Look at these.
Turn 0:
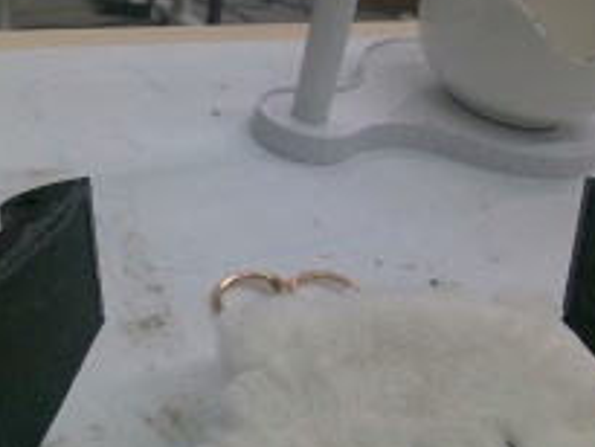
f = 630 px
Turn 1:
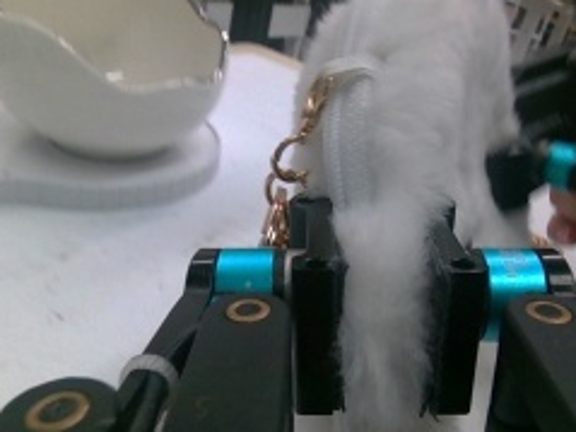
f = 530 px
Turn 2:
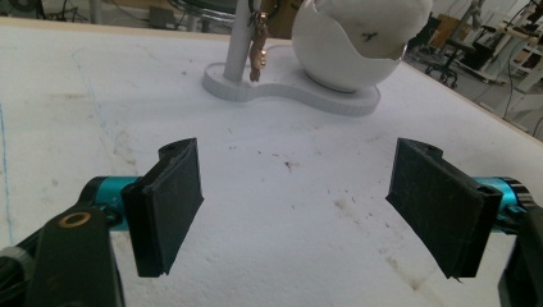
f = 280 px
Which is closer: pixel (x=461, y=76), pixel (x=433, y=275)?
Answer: Should be pixel (x=433, y=275).
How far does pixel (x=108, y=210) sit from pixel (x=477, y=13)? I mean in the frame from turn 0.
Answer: Around 216 millimeters, point to point.
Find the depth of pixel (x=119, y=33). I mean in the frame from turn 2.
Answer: I'd estimate 322 millimeters.
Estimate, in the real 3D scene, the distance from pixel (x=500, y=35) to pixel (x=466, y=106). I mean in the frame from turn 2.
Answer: I get 3889 millimeters.
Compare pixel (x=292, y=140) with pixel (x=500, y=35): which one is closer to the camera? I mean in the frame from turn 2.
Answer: Pixel (x=292, y=140) is closer.
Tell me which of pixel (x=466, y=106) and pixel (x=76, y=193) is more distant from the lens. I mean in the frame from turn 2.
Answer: Pixel (x=466, y=106) lies farther out.
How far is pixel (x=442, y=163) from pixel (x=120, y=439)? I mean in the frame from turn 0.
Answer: About 237 millimeters apart.
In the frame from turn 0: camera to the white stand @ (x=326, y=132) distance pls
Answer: Looks like 326 millimeters.
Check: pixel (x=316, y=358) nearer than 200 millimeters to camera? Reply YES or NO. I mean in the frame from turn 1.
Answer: YES
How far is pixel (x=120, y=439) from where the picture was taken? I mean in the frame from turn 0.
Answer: Around 180 millimeters.
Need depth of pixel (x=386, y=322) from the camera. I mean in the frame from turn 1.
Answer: Estimated at 92 millimeters.
